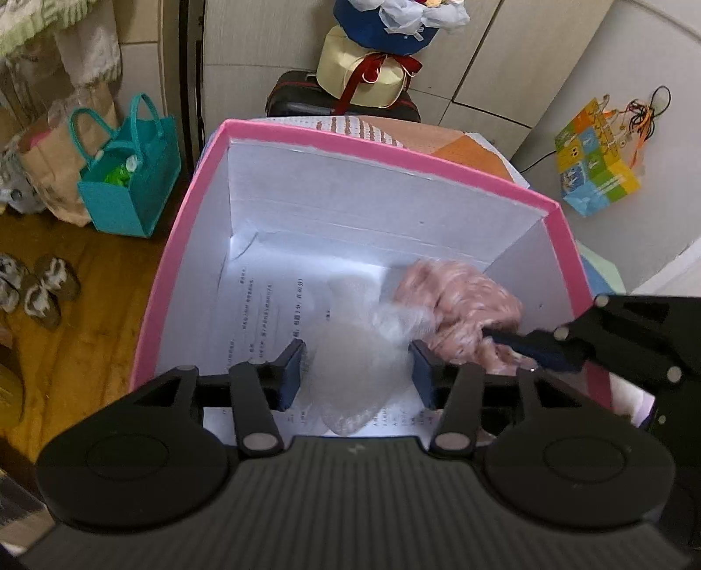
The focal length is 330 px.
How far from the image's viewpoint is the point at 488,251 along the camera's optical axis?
0.730 ft

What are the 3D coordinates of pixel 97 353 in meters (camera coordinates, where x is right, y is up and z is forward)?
(-0.732, -0.235, 0.700)

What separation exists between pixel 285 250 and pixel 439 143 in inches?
10.56

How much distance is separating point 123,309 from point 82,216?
30.1 centimetres

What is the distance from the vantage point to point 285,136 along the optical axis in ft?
0.49

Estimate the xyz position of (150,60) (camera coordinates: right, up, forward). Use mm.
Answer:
(-597, 614, 672)

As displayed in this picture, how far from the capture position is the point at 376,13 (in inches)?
15.94

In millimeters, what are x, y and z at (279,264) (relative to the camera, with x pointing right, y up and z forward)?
(-51, 4, 223)

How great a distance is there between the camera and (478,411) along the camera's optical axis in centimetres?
7.1

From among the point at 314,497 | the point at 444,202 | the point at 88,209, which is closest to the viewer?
the point at 314,497

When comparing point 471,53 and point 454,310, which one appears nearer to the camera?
point 454,310

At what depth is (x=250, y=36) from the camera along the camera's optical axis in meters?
0.61

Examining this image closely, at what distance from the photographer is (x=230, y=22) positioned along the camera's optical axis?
22.22 inches

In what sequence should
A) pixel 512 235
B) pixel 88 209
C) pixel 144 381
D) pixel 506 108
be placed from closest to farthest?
pixel 144 381
pixel 512 235
pixel 88 209
pixel 506 108

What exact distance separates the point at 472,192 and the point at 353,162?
0.07m

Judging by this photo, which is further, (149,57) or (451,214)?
(149,57)

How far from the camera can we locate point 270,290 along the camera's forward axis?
213 millimetres

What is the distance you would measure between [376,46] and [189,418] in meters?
0.61

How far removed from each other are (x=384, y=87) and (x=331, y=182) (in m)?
0.52

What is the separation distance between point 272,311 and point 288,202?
70mm

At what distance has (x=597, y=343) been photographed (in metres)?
0.11

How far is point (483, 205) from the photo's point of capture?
7.22 inches

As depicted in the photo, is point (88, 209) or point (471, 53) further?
point (471, 53)
